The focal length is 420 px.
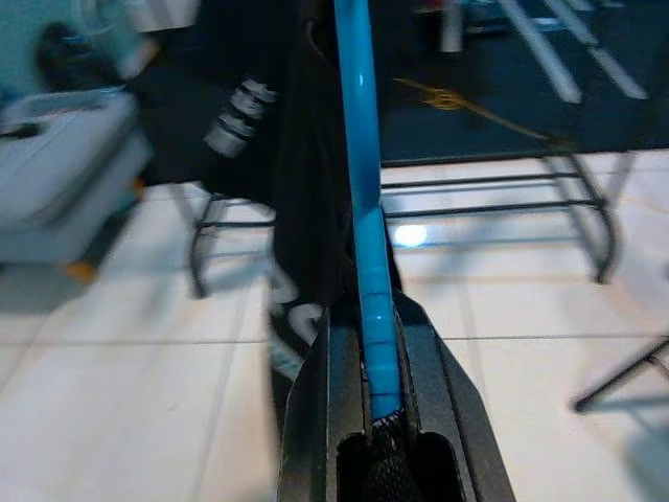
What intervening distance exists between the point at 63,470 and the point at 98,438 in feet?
0.246

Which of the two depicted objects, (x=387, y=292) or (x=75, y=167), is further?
(x=75, y=167)

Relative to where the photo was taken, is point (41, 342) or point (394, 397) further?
point (41, 342)

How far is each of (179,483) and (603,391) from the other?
804 millimetres

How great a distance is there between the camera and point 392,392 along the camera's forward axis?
7.1 centimetres

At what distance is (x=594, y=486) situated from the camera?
695 millimetres

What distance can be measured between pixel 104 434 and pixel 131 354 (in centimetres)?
17.6

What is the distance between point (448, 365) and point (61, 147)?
115.5 centimetres

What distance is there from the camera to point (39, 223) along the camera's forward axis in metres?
0.898

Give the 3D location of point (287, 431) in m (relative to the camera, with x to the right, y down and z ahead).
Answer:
(-0.007, 0.030, 0.068)

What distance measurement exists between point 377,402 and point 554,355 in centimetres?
90.2

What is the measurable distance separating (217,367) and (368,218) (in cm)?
95.2

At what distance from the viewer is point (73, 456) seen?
840mm

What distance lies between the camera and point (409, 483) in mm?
66

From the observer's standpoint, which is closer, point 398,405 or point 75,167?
point 398,405

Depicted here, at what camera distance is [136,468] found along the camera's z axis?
0.826 meters

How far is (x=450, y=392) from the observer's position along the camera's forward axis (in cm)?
7.1

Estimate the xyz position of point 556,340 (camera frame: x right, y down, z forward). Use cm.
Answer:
(45.4, 19.5, 85.8)

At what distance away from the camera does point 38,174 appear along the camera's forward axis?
925 mm

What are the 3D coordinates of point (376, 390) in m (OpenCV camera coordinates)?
(0.007, 0.025, 0.071)

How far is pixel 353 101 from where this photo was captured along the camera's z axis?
8.2 cm
